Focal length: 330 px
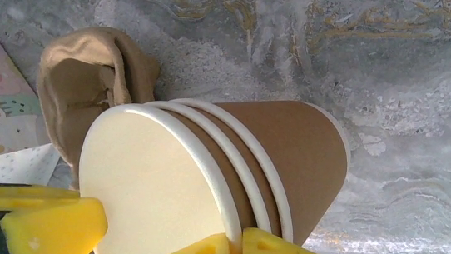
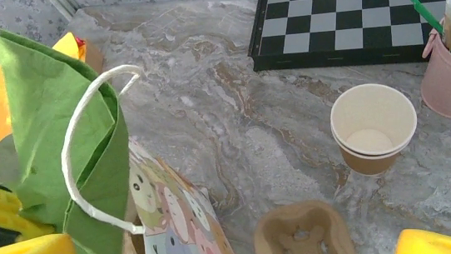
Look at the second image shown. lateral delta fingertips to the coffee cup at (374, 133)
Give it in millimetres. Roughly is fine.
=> Right by 189 mm.
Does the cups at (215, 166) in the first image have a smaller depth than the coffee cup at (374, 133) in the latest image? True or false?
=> True.
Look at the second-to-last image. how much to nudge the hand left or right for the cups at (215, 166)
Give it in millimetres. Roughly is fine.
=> Left by 5 mm.
